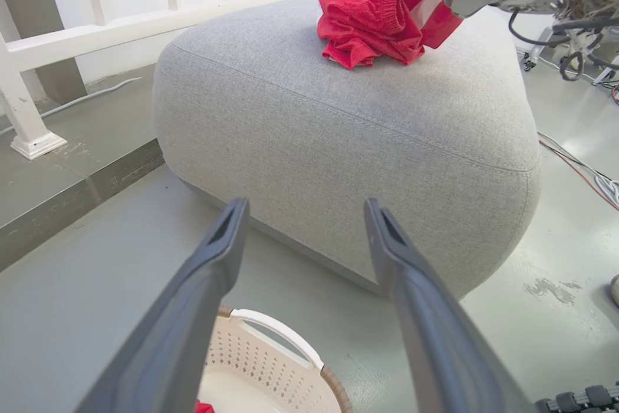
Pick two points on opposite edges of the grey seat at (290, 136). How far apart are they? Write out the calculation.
Real span ≈ 50.0 cm
Edge pixels: (155, 122), (539, 164)
Apparent span = sqrt((539 - 155)^2 + (164 - 122)^2) = 386 px
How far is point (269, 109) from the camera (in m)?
0.338
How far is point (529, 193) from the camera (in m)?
0.293
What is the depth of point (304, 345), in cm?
28.5
